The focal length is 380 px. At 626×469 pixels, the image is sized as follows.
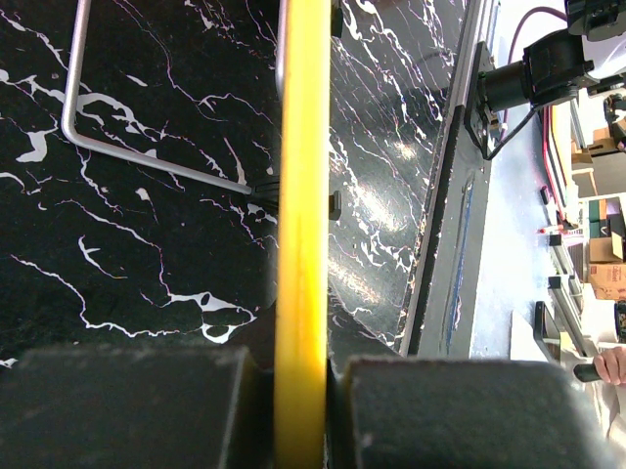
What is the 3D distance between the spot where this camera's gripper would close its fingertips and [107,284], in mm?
99

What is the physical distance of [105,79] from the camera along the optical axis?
7.28 inches

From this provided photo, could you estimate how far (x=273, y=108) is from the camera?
0.267 metres

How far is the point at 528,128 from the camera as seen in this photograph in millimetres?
832

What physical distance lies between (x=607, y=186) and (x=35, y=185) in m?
4.874

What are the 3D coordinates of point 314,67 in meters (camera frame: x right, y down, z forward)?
(0.000, -0.034, 0.075)

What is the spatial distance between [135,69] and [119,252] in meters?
0.096

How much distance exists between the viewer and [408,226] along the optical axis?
1.298 feet

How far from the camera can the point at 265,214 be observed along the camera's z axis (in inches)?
9.98

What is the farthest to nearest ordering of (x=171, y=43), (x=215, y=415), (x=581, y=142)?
(x=581, y=142) → (x=171, y=43) → (x=215, y=415)

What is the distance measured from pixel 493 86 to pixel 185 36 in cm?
49.8

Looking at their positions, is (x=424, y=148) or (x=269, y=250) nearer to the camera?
(x=269, y=250)

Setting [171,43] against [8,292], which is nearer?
[8,292]

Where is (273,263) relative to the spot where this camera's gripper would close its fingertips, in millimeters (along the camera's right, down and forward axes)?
(-25, -3, 105)

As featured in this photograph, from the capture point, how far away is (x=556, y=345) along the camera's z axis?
0.795 meters

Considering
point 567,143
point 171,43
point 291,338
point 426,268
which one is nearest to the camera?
point 291,338

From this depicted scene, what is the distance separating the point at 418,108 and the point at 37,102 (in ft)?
1.235

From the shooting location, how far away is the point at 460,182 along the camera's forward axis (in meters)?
0.508

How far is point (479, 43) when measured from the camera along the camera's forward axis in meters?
0.619

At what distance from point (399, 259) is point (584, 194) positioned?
4.535 metres

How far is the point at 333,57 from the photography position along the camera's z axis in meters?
0.326

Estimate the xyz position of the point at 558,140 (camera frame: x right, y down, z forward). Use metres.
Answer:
(0.624, -0.250, 0.964)

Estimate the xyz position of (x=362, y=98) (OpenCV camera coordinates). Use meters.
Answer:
(0.045, -0.130, 0.354)

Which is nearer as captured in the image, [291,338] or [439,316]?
[291,338]

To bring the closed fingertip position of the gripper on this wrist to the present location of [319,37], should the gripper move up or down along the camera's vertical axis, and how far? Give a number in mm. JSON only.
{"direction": "up", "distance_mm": 60}

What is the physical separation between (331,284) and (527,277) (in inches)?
22.50

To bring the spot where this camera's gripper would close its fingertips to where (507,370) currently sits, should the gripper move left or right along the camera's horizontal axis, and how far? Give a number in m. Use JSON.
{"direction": "right", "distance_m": 0.019}
